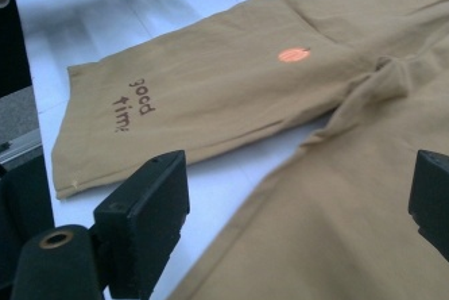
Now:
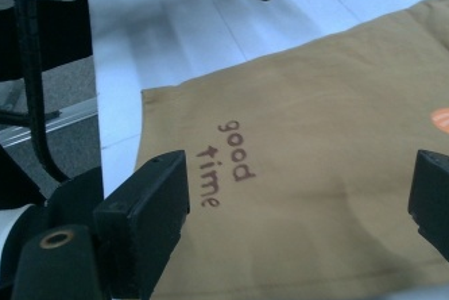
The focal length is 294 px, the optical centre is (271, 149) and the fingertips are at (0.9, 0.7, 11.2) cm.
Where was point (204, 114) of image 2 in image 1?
[119, 77]
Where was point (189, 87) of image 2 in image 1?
[106, 61]
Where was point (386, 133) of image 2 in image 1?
[248, 70]
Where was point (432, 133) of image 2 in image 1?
[274, 63]
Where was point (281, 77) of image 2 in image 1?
[176, 46]
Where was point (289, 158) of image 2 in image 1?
[180, 95]
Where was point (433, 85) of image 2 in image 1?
[283, 37]
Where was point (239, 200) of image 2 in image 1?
[143, 126]
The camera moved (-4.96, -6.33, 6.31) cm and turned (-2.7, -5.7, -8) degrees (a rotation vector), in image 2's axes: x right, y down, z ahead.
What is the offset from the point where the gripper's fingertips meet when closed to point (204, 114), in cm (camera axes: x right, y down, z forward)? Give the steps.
Same point in image 1: (119, 77)
Lens distortion: small
Without the rotation = (119, 77) rotated by (2.7, 5.7, 8) degrees = (164, 48)
Parallax in y = 48 − 114 = -66 px
Pixels from centre = 48 − 149 = -101 px
Depth = (focal length × move down − pixels from centre × move ahead) / parallax = (294 × (-6.33) − (-101) × 6.31) / (-66) = (-1861.02 − (-637.31)) / (-66) = -1223.71 / (-66) = 18.5 cm
Right of the camera = (x − centre x) × depth / focal length = (204 − 271) × 18.5 / 294 = -4.2 cm
Down from the camera = (y − centre y) × depth / focal length = (114 − 149) × 18.5 / 294 = -2.2 cm
From the fingertips = (right, down, depth) − fingertips = (-4.2, -2.2, 18.5) − (0.9, 0.7, 11.2) = (-5.1, -2.9, 7.3) cm
Is that point where the fingertips would close? no
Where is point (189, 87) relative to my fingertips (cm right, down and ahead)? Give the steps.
Same point in image 1: (106, 61)
Lens distortion: small
Without the rotation = (106, 61) rotated by (2.7, 5.7, 8) degrees = (154, 31)
Parallax in y = 31 − 87 = -56 px
Pixels from centre = 31 − 149 = -118 px
Depth = (focal length × move down − pixels from centre × move ahead) / parallax = (294 × (-6.33) − (-118) × 6.31) / (-56) = (-1861.02 − (-744.58)) / (-56) = -1116.44 / (-56) = 19.9 cm
Right of the camera = (x − centre x) × depth / focal length = (189 − 271) × 19.9 / 294 = -5.6 cm
Down from the camera = (y − centre y) × depth / focal length = (87 − 149) × 19.9 / 294 = -4.2 cm
From the fingertips = (right, down, depth) − fingertips = (-5.6, -4.2, 19.9) − (0.9, 0.7, 11.2) = (-6.5, -4.9, 8.7) cm
Is that point where the fingertips would close? no
